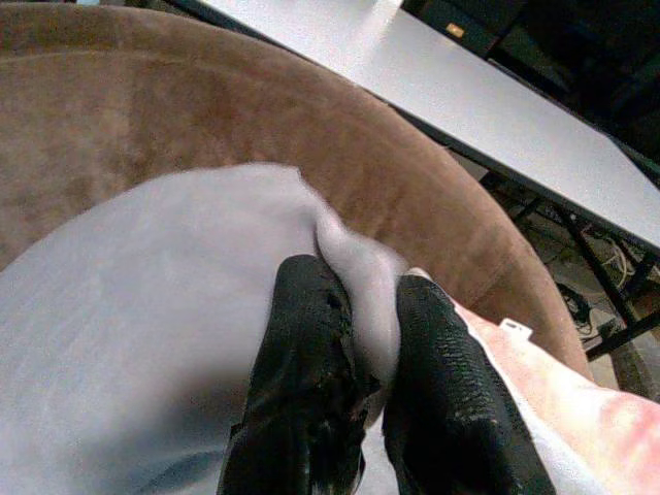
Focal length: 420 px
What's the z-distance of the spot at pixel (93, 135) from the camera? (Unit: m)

Approx. 0.368m

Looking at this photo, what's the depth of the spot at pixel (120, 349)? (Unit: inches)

Approx. 3.9in

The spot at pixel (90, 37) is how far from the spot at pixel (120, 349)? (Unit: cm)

Approx. 38.2cm

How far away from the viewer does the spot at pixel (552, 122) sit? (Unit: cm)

Approx. 103.7cm

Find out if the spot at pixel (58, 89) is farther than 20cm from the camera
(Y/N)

Y

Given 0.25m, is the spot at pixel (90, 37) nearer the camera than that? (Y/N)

N

